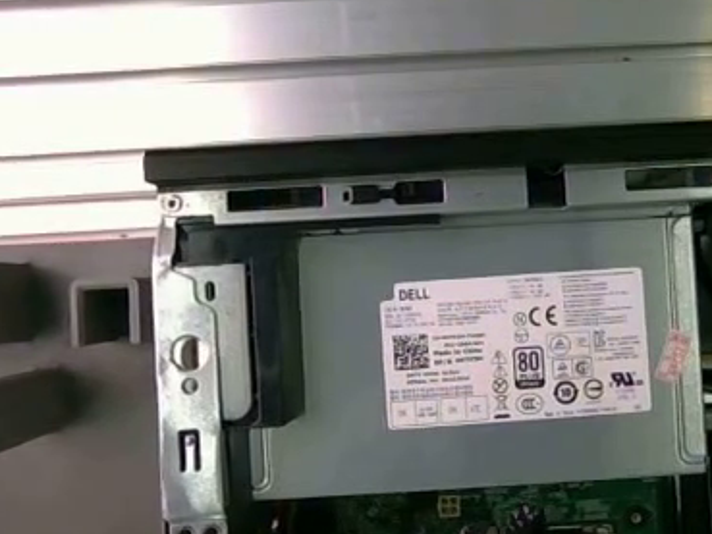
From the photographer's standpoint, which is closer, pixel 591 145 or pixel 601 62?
pixel 591 145

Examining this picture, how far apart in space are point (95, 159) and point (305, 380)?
225 millimetres

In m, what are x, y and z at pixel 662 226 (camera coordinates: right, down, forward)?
(0.090, -0.012, 0.214)

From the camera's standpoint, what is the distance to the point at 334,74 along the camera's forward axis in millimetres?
386

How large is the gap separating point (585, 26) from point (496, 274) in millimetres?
212

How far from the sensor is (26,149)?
1.317ft

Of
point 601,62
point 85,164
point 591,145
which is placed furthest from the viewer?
point 85,164

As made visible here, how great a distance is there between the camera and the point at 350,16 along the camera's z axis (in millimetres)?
386

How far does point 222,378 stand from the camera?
21.5cm

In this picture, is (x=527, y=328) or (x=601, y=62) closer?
(x=527, y=328)

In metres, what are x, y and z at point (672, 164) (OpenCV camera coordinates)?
(0.089, -0.029, 0.206)

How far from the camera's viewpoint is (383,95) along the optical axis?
0.384 meters

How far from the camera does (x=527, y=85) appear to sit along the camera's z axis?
376 millimetres

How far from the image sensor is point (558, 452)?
0.714 ft

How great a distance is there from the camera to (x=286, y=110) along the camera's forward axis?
1.273 ft

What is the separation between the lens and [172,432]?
0.708 feet

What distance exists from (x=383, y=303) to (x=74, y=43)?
0.857 feet

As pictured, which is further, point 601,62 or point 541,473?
point 601,62

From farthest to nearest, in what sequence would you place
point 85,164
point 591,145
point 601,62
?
point 85,164, point 601,62, point 591,145

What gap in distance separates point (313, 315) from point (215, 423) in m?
0.040

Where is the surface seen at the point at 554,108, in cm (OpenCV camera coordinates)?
(10.0, -8.0, 37.5)

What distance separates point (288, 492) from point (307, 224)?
7.8cm

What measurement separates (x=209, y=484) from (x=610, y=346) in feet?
0.391
